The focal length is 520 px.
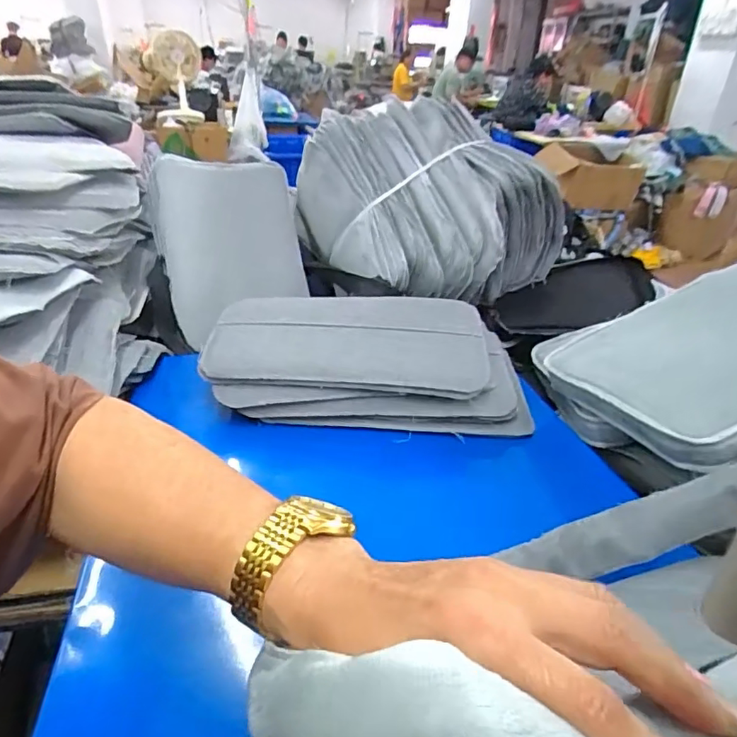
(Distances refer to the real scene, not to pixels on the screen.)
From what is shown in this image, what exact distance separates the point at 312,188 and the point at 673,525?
0.780 m

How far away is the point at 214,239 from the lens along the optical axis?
1.048m

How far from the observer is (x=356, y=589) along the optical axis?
8.63 inches

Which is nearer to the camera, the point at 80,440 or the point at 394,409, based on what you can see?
the point at 80,440

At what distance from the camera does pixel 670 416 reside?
50.8cm

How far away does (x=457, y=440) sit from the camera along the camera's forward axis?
0.652 m

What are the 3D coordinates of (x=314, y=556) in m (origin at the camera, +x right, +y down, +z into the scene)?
(-0.025, 0.088, 0.244)

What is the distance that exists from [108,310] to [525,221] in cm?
65.9

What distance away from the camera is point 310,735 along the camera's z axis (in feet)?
0.539

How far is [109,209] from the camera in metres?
0.740

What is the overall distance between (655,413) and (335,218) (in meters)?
0.660

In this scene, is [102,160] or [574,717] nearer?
[574,717]

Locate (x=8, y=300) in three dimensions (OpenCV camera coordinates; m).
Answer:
(-0.362, -0.068, 0.526)

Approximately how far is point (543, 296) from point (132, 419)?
2.718 ft

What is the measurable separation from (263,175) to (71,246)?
475 mm

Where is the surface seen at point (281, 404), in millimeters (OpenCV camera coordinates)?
(-105, 43, 635)

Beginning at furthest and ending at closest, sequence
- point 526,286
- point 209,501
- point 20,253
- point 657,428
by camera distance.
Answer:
1. point 526,286
2. point 20,253
3. point 657,428
4. point 209,501

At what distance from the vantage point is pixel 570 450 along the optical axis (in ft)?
2.449

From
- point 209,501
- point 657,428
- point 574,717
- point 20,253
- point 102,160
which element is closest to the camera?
point 574,717

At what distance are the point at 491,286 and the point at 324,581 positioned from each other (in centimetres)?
85.5

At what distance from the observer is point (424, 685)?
0.522 feet

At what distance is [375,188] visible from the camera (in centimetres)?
91.5
